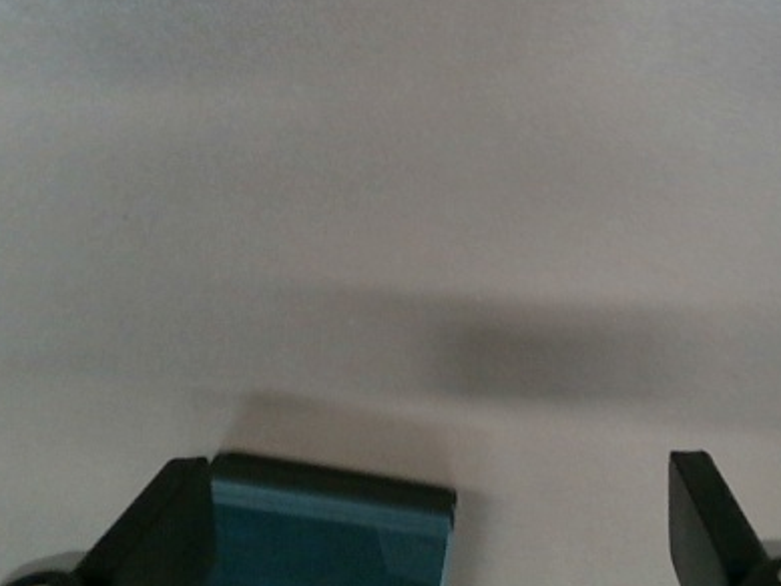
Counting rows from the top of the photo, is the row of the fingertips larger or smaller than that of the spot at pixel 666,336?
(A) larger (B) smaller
A
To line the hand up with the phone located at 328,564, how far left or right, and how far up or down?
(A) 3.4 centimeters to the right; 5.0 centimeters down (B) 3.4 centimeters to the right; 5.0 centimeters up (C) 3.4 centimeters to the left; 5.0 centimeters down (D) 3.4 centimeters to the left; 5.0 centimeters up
C
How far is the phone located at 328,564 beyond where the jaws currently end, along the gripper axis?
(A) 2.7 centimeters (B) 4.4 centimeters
B
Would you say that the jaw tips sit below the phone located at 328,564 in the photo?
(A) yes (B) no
B
